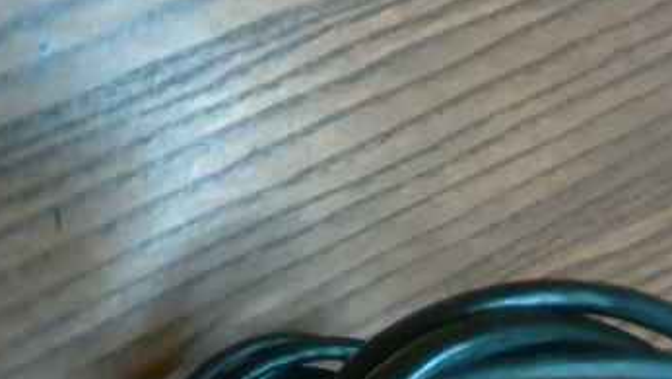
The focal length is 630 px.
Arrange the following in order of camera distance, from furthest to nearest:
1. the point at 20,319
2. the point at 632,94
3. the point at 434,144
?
the point at 632,94 > the point at 434,144 > the point at 20,319

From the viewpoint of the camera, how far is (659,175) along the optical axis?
0.751 feet

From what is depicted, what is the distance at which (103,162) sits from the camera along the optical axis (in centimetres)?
15.4

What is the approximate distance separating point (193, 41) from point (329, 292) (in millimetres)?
77

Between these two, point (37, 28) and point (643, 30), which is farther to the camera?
point (643, 30)

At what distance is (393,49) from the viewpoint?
0.185 m

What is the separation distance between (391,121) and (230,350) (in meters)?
0.081

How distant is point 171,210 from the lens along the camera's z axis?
16.1 centimetres

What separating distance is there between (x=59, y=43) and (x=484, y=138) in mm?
123

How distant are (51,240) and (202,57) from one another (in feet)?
0.193

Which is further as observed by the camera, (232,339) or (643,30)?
(643,30)

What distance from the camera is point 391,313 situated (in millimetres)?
186

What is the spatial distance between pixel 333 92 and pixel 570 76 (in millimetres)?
85

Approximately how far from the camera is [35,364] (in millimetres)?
148

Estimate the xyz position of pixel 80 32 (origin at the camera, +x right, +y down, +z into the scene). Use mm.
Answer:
(-61, -38, 152)

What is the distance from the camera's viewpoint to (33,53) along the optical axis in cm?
14.8

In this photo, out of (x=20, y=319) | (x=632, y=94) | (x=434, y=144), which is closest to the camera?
(x=20, y=319)

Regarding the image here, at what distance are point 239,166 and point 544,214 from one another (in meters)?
0.103

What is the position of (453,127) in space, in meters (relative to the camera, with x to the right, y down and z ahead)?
(0.036, -0.019, 0.194)

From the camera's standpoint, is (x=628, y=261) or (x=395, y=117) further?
(x=628, y=261)

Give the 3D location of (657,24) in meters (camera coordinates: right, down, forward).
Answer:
(0.113, -0.058, 0.227)

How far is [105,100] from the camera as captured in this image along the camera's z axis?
15.4 cm

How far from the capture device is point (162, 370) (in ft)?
0.523
